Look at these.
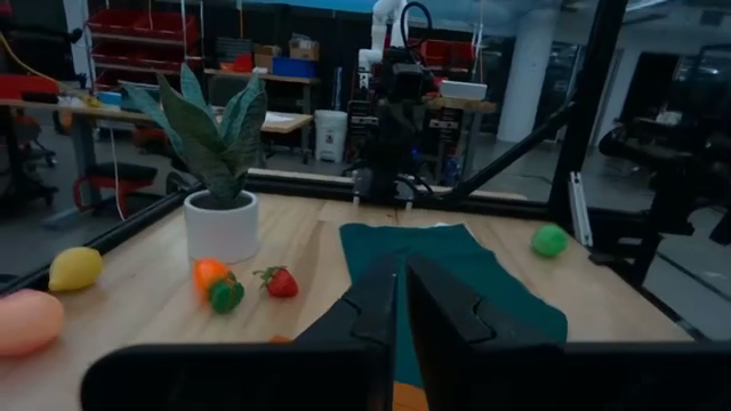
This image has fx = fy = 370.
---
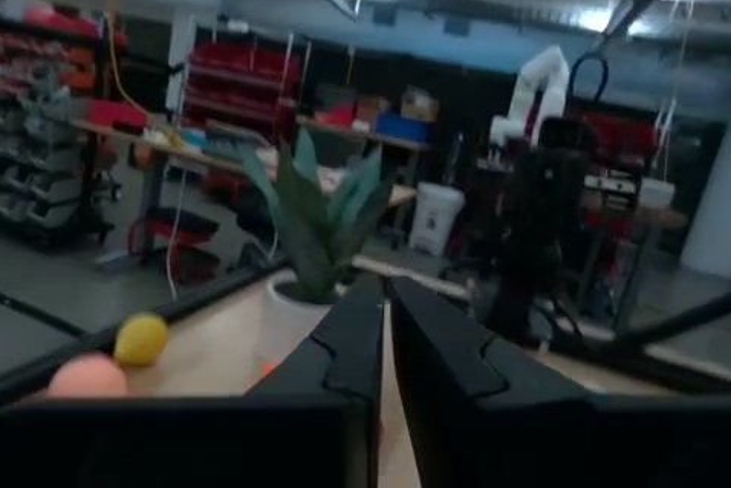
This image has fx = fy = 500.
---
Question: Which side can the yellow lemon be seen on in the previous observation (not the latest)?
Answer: Left

